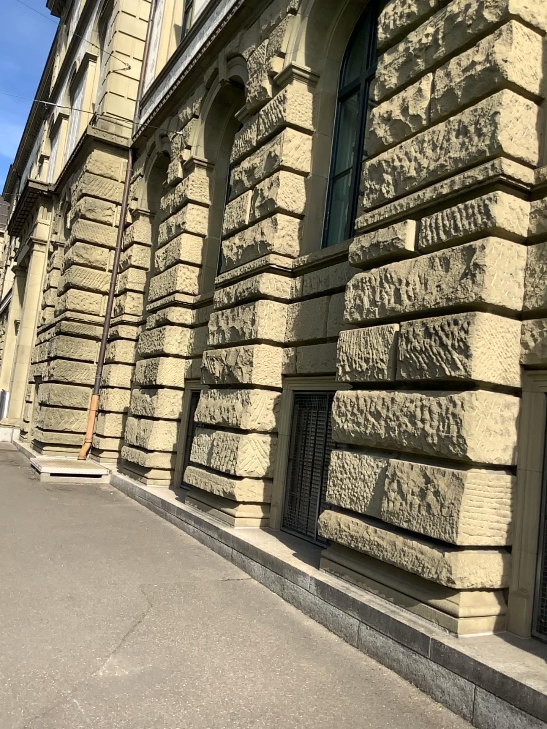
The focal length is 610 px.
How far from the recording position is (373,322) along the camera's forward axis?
4.82 meters

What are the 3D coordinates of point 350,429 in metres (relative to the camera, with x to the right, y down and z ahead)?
(0.63, 0.60, 4.92)

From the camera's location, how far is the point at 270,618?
4.42 m

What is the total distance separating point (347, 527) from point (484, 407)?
1568 millimetres

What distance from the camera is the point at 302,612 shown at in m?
4.55

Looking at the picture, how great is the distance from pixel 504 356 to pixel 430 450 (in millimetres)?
783

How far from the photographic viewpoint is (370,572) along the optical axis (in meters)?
4.54

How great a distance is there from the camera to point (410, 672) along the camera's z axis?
12.1ft

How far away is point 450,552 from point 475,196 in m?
2.41

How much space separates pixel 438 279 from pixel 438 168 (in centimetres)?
91

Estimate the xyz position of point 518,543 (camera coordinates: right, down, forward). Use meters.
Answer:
(1.55, 1.18, 3.83)

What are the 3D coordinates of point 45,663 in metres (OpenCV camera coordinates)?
(-1.24, 1.68, 3.33)

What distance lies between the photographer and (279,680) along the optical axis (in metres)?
3.52

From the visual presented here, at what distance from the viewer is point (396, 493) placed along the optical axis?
4.28m

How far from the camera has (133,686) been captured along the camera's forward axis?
329 centimetres

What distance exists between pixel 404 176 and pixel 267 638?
3617 millimetres

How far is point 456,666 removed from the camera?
136 inches
